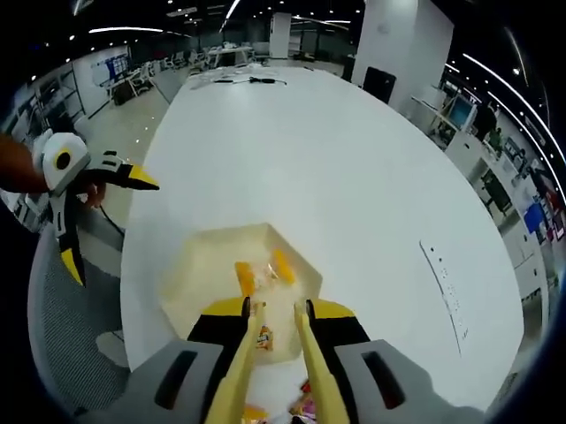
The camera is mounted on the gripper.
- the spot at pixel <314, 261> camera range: 28cm
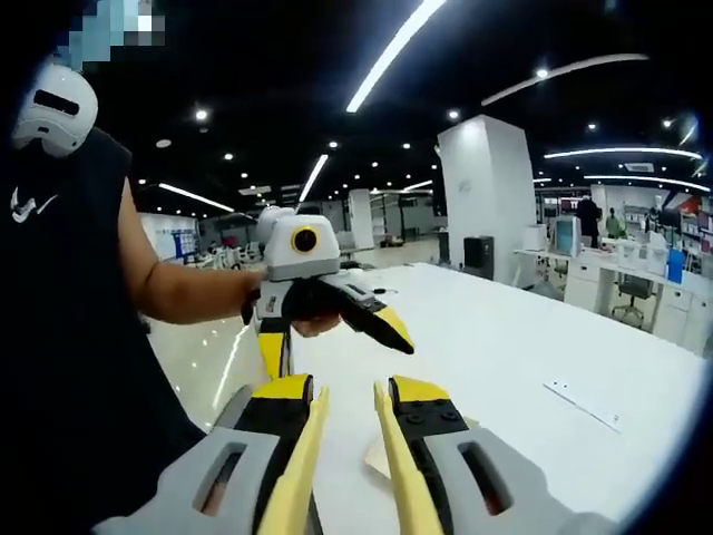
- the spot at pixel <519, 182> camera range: 243cm
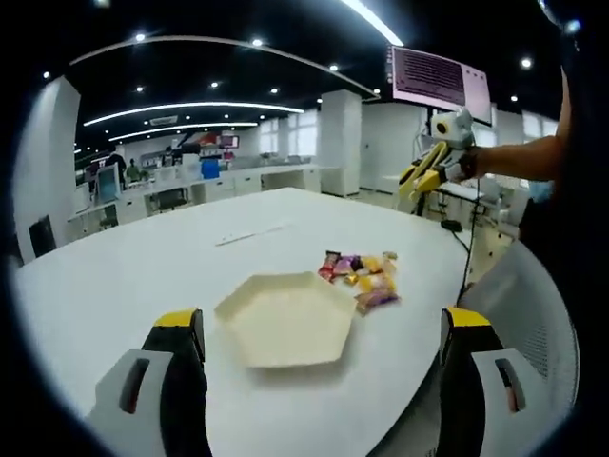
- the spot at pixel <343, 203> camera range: 103cm
